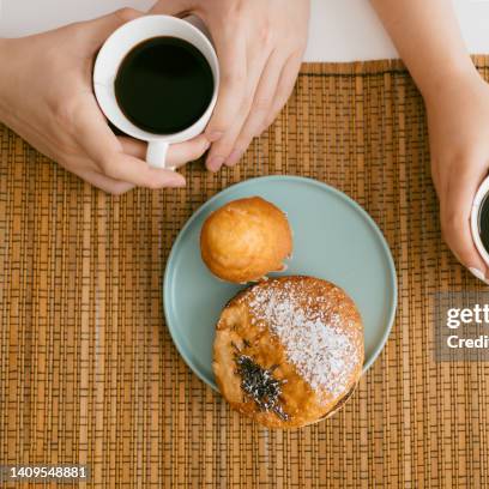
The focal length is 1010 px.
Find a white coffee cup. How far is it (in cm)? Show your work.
Location: (118, 56)
Edge pixels: (148, 16), (152, 165)
Apparent span = sqrt((152 - 148)**2 + (165 - 16)**2) = 149 px
Physical span ~ 11.9 cm
Depth = focal length * physical span / apparent span = 1010 * 11.9 / 149 = 80.7 cm
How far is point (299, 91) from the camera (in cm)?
88.7
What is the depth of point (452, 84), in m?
0.853
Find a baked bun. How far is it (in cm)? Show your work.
Location: (289, 350)
Edge pixels: (231, 405), (346, 295)
Apparent span = sqrt((346 - 231)**2 + (405 - 295)**2) = 159 px
Physical span ~ 12.9 cm
Depth = focal length * physical span / apparent span = 1010 * 12.9 / 159 = 81.9 cm
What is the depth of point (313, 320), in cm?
81.6
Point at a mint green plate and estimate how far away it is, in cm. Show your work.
Location: (314, 255)
Edge pixels: (163, 291), (386, 243)
Apparent span = sqrt((386 - 163)**2 + (291 - 243)**2) = 228 px
Physical span ~ 19.5 cm
Depth = focal length * physical span / apparent span = 1010 * 19.5 / 228 = 86.4 cm
